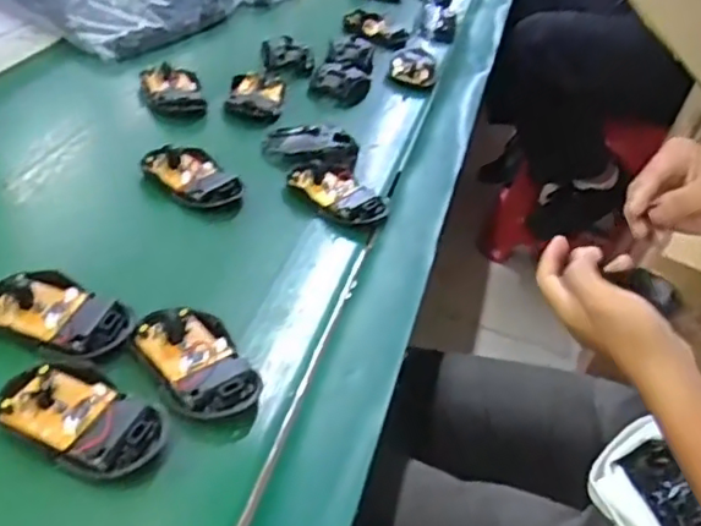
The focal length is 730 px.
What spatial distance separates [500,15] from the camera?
3.644 ft

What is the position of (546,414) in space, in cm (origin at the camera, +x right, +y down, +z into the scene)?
(19.8, 15.3, 74.5)

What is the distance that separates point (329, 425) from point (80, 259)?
10.86 inches

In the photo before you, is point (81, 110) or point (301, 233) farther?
point (81, 110)

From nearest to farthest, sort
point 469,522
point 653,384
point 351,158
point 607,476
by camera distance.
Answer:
1. point 653,384
2. point 469,522
3. point 607,476
4. point 351,158

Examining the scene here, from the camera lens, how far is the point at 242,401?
17.13 inches

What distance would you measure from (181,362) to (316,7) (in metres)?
0.770

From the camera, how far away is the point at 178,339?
46.0 cm

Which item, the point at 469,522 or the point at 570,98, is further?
the point at 570,98

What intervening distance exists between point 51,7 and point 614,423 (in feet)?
2.436

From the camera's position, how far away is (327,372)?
477 millimetres

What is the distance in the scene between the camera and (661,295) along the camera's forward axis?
1.861 feet

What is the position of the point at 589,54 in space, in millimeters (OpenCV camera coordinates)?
(551, -483, 1702)

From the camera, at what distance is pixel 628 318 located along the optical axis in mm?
494

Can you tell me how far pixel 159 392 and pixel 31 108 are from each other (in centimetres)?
39.3

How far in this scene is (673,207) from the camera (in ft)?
1.972

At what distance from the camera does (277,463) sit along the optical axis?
0.420 meters

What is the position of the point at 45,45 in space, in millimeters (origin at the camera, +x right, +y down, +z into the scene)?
(-330, -235, 778)

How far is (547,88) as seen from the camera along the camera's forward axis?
1.813 m

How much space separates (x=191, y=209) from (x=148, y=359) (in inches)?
7.50

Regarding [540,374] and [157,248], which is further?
[540,374]

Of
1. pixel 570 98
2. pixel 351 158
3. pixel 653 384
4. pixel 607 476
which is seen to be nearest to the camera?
pixel 653 384

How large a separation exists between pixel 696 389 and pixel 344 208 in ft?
0.969
